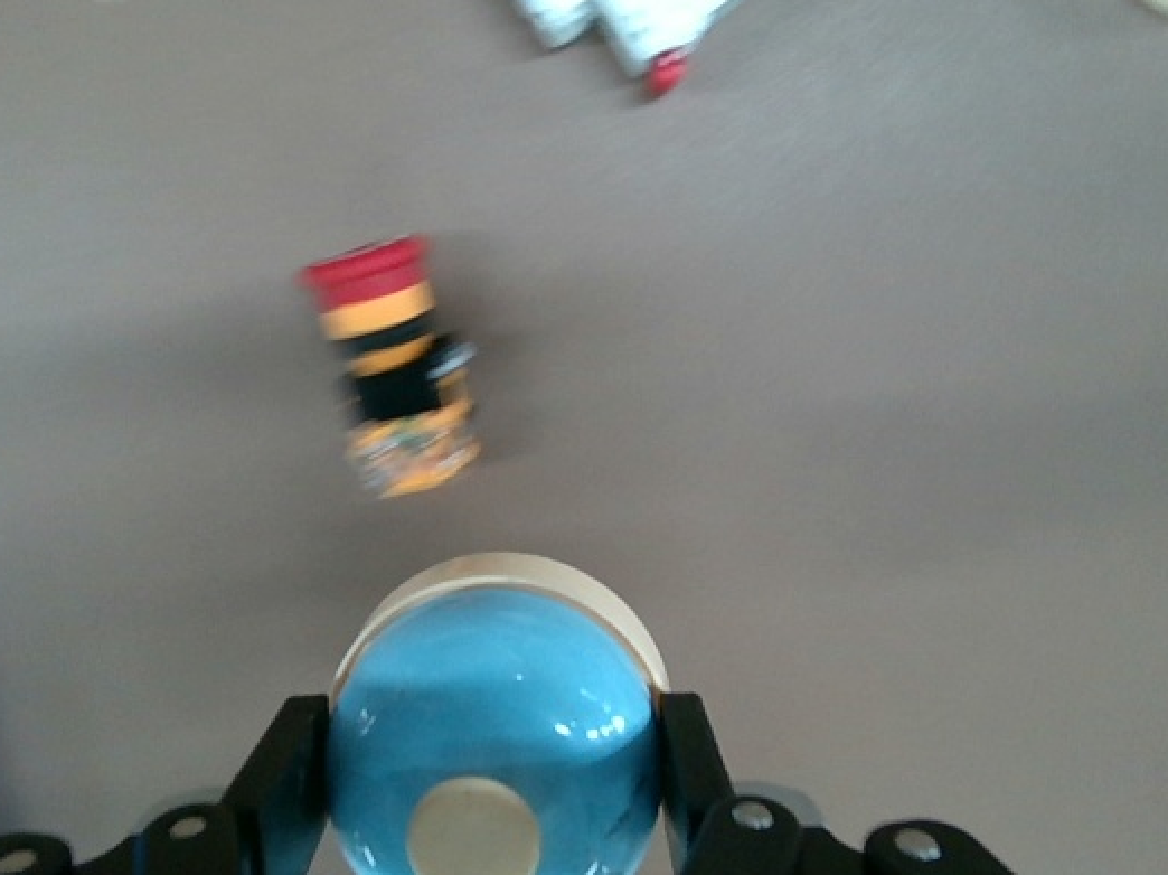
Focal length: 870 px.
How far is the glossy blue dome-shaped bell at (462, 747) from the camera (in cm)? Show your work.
Real size ~ 5.3 cm
Edges: (329, 739), (656, 759)
Size in the image = sqrt((656 - 329)**2 + (759 - 739)**2) = 328 px
Depth = focal length * real size / size in the image = 870 * 5.3 / 328 = 14.1 cm
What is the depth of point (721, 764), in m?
0.13
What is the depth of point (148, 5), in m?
0.27
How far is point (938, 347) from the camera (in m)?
0.29
